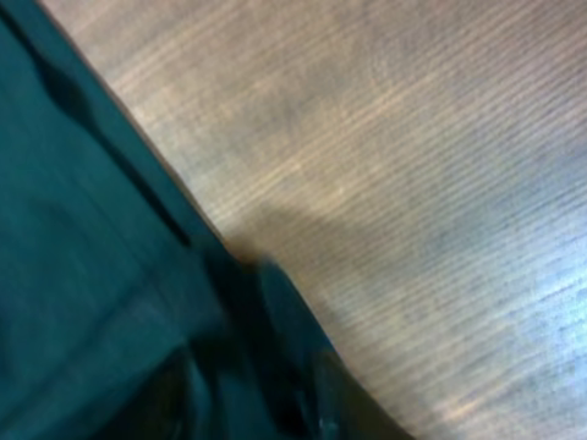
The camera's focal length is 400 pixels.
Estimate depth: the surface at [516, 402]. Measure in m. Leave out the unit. 0.123
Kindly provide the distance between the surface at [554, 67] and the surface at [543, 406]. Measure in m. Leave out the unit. 0.096
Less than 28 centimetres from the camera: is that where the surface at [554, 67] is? Yes
